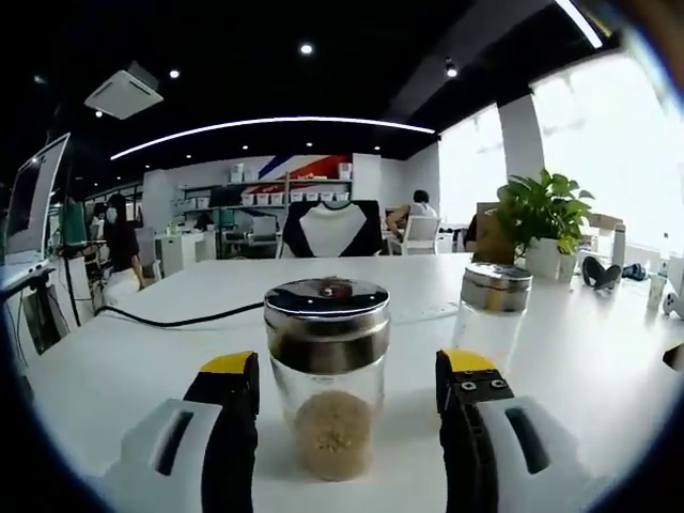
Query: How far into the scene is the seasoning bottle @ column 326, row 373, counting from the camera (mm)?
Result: That's 73 millimeters.
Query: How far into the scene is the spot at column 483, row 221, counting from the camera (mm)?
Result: That's 798 millimeters.
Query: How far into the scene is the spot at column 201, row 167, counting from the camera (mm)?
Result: That's 4239 millimeters.
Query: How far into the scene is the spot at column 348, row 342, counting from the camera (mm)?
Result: That's 73 millimeters.
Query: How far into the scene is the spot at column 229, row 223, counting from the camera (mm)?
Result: That's 3331 millimeters.
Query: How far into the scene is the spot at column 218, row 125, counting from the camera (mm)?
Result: That's 2823 millimeters.
